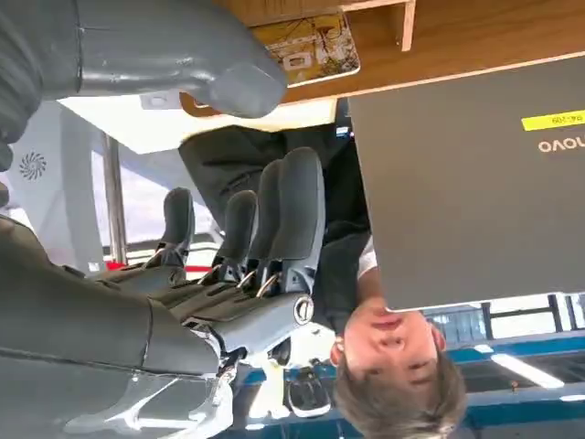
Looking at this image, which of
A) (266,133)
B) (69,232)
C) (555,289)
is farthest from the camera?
(69,232)

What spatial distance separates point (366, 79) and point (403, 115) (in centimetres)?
21.5

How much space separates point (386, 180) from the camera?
1.123 ft

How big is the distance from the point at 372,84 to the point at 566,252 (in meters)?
0.250

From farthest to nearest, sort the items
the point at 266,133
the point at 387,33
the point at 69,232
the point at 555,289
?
the point at 69,232, the point at 266,133, the point at 555,289, the point at 387,33

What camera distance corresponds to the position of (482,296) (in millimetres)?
306

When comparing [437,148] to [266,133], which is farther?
[266,133]

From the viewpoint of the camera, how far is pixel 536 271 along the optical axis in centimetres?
31.0

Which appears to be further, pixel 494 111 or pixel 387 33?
pixel 494 111

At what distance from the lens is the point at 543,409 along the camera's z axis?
3.699 metres

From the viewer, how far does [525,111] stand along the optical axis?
0.357 meters

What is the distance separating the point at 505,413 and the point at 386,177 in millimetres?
4247

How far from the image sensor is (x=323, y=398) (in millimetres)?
2008

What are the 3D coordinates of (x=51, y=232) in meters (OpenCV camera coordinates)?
(-0.719, 0.039, 1.150)

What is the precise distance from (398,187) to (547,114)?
0.151 meters

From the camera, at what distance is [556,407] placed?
12.161 feet

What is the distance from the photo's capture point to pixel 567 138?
0.347 meters

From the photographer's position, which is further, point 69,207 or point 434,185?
point 69,207

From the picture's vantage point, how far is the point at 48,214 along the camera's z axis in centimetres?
115.5

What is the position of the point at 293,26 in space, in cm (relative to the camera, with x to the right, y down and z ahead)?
(0.0, -6.9, 14.1)

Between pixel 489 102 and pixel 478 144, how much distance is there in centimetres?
4.5

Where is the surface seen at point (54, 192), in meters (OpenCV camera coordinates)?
(-0.714, -0.081, 1.156)

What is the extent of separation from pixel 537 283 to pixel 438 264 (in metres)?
0.074
